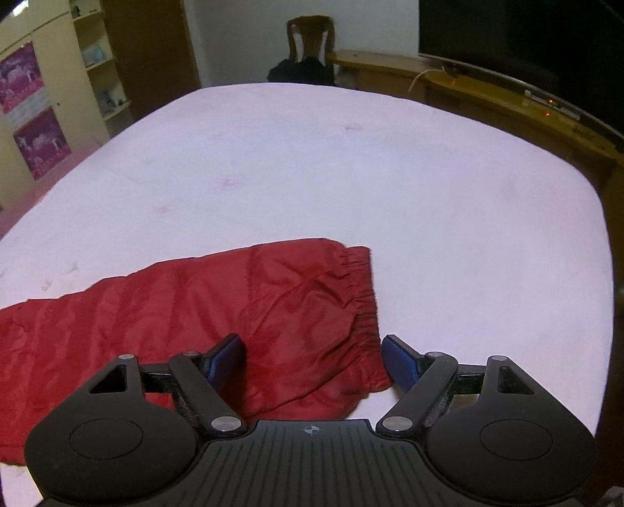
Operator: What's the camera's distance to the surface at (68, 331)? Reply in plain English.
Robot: The distance between the lens and the surface at (68, 331) is 16.4 centimeters.
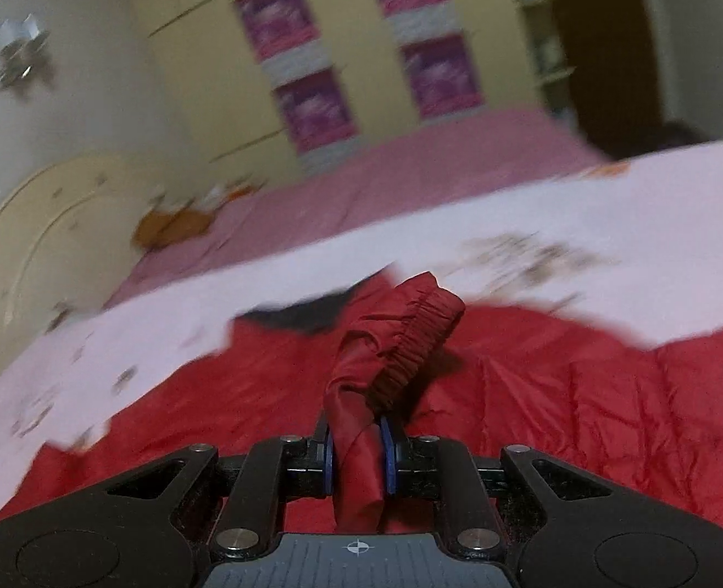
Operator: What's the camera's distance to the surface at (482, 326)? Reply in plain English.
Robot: The distance between the lens and the surface at (482, 326) is 31.0 centimeters.
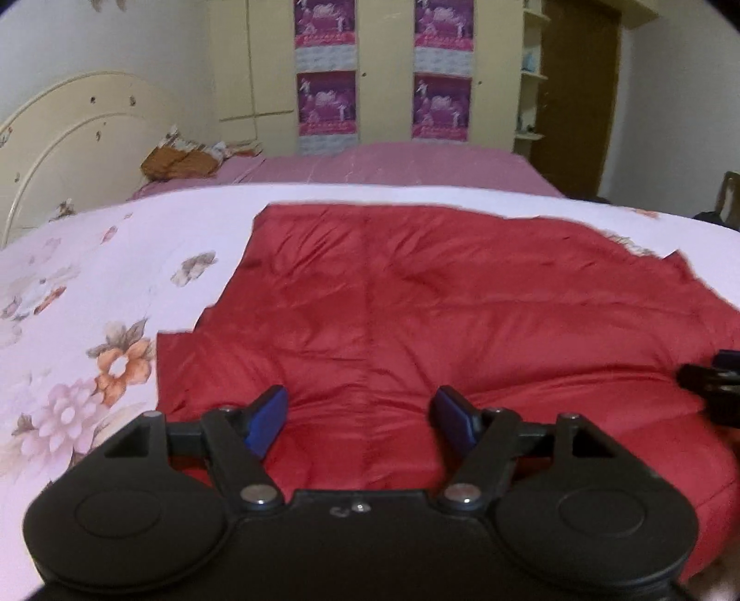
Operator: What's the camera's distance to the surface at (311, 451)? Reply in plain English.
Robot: The distance between the lens and the surface at (311, 451) is 13.7 centimeters.
